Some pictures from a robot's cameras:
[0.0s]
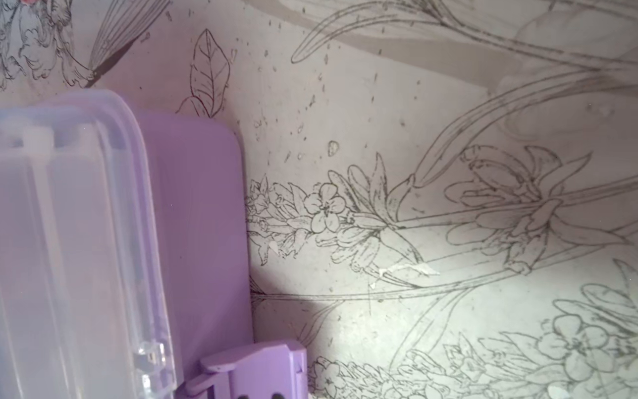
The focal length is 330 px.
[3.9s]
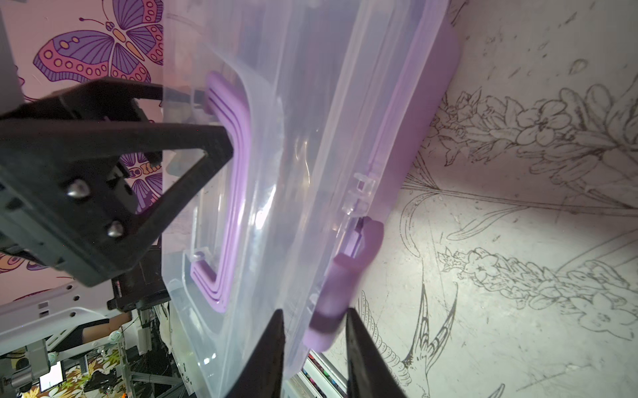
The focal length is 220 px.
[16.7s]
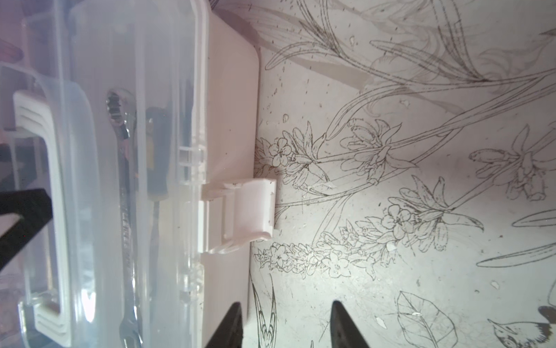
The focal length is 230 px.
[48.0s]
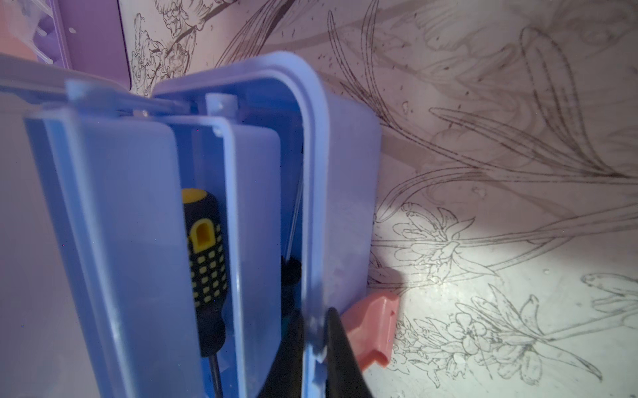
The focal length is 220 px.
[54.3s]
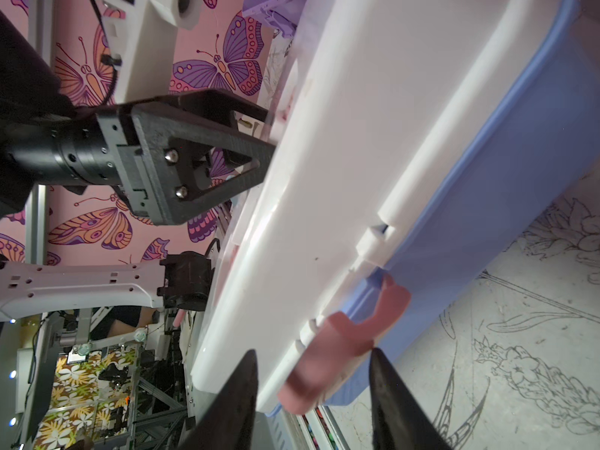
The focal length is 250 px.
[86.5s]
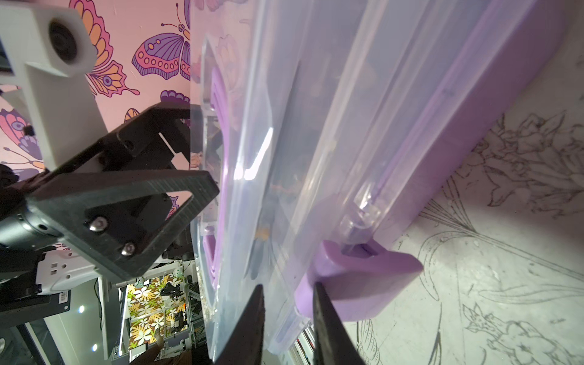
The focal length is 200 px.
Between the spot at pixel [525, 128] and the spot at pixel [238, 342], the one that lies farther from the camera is the spot at pixel [525, 128].
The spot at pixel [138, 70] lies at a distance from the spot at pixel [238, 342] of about 0.664 m.
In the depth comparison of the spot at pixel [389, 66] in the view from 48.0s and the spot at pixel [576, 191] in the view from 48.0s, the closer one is the spot at pixel [576, 191] in the view from 48.0s.
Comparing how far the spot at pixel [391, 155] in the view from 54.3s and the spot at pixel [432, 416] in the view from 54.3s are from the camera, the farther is the spot at pixel [432, 416] in the view from 54.3s.
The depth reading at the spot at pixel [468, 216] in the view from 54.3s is 0.108 m.
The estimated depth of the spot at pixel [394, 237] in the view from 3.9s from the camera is 0.186 m.
